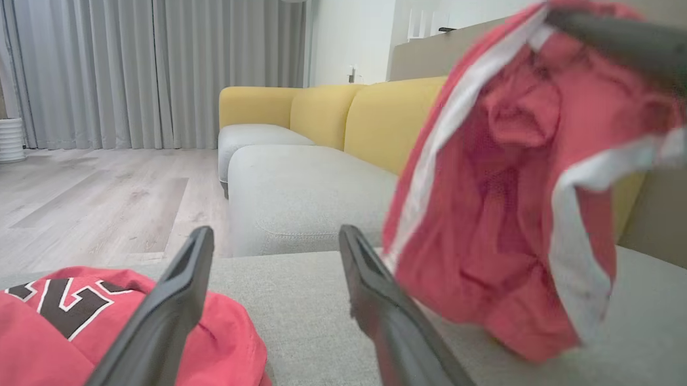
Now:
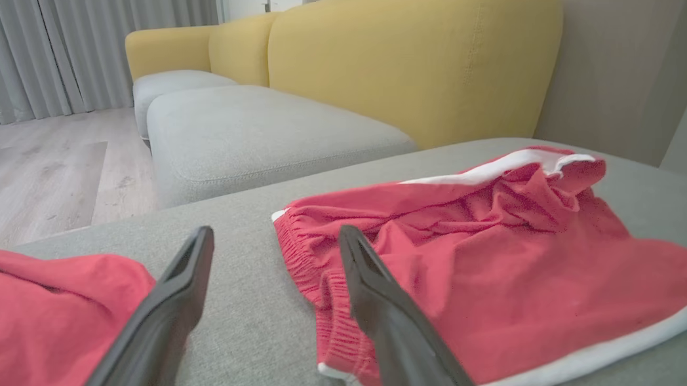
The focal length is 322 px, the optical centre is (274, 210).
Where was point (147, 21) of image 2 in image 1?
[241, 77]
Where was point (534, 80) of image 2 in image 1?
[623, 184]
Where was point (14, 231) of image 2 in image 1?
[99, 244]
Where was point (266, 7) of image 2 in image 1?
[350, 78]
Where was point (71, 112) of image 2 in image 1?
[161, 147]
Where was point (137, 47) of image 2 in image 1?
[229, 100]
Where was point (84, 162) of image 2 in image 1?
[166, 193]
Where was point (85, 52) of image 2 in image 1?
[184, 98]
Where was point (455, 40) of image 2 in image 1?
hidden
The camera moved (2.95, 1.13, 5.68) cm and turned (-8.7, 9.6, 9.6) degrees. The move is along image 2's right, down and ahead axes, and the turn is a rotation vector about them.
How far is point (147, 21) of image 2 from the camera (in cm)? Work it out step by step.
Same point in image 1: (241, 77)
Lens distortion: small
Corrected for the turn = (241, 77) rotated by (8.7, -9.6, -9.6) degrees = (151, 22)
Disparity in x = 151 − 147 = 4 px, too small to triangulate
Depth ≈ 300.8 cm
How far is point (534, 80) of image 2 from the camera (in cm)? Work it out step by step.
Same point in image 1: (623, 184)
Lens distortion: too large to triangulate
Depth ≈ 69.7 cm
